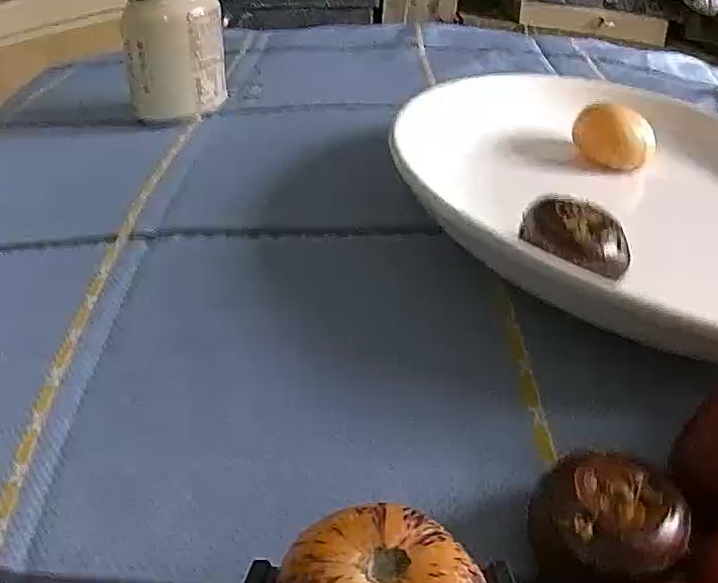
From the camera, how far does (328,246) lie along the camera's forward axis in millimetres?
254

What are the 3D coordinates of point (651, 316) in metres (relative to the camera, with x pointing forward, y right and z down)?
(0.164, 0.083, 0.004)

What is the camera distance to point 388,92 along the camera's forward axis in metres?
0.421

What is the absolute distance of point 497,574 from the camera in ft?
0.341

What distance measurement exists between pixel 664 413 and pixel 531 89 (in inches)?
9.03

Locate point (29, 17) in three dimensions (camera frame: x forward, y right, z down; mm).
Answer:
(1113, -694, -624)

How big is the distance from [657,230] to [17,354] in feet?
0.888

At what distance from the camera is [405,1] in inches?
49.64

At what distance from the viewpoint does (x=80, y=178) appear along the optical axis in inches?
12.45

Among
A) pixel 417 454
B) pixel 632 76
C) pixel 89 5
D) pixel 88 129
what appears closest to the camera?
pixel 417 454

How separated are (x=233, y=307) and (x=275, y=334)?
23 millimetres

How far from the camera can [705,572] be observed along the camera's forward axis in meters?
0.116

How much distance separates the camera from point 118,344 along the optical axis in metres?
0.205

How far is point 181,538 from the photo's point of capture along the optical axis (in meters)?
0.145

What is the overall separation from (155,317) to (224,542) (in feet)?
0.324

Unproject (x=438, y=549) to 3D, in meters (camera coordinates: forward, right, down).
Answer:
(0.104, 0.014, 0.046)

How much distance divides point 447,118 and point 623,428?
0.612ft

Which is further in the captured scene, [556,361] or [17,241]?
[17,241]

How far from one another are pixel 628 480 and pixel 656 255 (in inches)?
5.49

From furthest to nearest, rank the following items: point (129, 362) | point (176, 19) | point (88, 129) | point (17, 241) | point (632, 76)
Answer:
point (632, 76)
point (88, 129)
point (176, 19)
point (17, 241)
point (129, 362)

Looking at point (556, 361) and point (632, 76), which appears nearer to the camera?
point (556, 361)

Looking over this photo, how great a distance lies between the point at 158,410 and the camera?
0.180 metres

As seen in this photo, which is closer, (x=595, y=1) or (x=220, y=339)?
(x=220, y=339)
